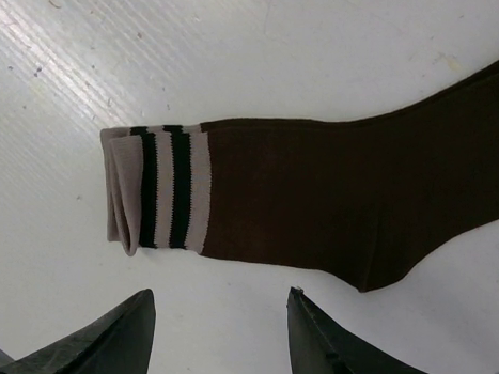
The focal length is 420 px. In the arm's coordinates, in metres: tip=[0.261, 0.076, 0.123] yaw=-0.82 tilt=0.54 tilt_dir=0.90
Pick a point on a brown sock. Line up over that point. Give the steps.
Brown sock: at (352, 201)
Where the gripper would land: (243, 219)
Gap right in the image ≈ 0.062 m
Gap up in the image ≈ 0.012 m
Image right, in the arm's axes = (cos(yaw), sin(yaw)) = (cos(-0.82), sin(-0.82)) = (0.682, -0.731)
Image up, in the arm's axes = (-sin(yaw), cos(yaw)) = (0.731, 0.682)
Move = gap right * image right + gap up * image up = 0.062 * (0.682, -0.731) + 0.012 * (0.731, 0.682) = (0.051, -0.037) m
Goal = tip + move = (0.261, 0.076) + (0.051, -0.037) = (0.312, 0.039) m
Length of the move = sqrt(0.051^2 + (-0.037)^2) = 0.063 m
Lined up before moving (within 0.02 m)? 0.063 >= 0.02, so no
